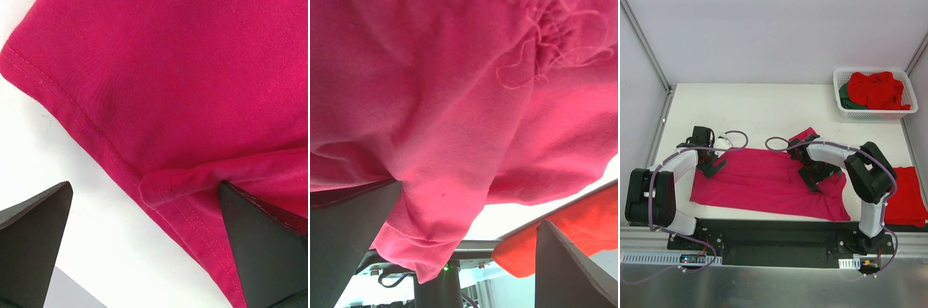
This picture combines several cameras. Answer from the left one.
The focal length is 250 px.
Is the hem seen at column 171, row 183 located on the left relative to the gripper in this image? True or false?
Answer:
false
